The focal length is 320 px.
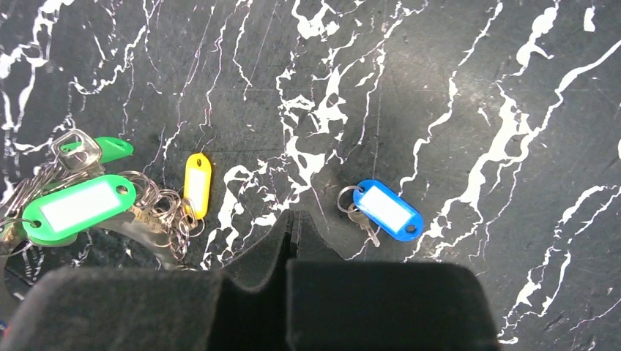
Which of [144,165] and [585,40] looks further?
[144,165]

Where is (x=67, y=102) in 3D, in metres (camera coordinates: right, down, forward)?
(-0.190, -0.059, 0.245)

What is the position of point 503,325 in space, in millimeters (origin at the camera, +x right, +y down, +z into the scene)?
(121, 92, 197)

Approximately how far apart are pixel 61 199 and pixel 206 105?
10.1 cm

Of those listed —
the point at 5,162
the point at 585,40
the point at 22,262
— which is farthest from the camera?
the point at 22,262

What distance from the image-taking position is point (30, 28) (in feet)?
0.78

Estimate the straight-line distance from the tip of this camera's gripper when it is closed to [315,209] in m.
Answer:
0.06

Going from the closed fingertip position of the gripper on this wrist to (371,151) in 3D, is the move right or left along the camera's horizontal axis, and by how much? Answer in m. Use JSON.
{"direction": "right", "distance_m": 0.045}

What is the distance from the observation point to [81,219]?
0.500 ft

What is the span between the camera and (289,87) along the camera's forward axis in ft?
0.65

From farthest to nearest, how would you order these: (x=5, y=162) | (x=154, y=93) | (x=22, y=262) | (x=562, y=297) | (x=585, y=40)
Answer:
(x=22, y=262) → (x=5, y=162) → (x=154, y=93) → (x=562, y=297) → (x=585, y=40)

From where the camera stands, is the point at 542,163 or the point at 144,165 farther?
the point at 144,165

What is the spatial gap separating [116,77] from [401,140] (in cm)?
20.6

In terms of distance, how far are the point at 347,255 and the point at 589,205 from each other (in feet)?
0.46

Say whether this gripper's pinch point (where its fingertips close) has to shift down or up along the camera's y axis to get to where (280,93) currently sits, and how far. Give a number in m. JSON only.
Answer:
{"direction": "up", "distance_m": 0.072}

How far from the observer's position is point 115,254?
26.5cm

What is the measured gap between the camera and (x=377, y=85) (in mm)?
186

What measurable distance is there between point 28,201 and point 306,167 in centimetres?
14.6

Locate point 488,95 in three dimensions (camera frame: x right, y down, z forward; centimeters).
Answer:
(9.8, -4.6, 17.3)

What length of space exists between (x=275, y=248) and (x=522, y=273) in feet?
0.56

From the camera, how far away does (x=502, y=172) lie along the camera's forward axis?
179mm

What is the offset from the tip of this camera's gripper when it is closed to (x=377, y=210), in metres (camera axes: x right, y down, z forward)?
(0.048, 0.002, 0.044)

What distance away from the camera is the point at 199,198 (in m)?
0.23

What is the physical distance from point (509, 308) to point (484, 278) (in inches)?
0.96

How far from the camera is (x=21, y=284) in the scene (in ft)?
1.00

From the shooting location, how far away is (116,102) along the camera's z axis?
233 mm
